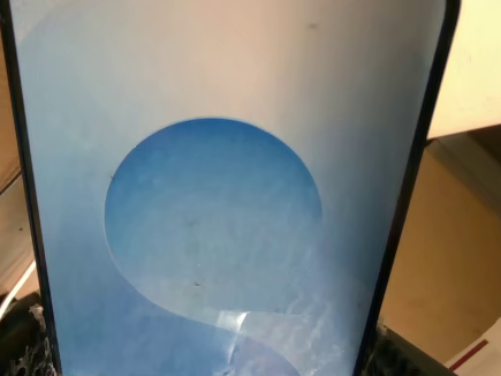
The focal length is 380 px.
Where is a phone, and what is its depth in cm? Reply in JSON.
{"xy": [224, 117], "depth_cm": 6.7}
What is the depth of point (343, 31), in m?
0.062
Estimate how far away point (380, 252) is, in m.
0.075
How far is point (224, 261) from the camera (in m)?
0.076
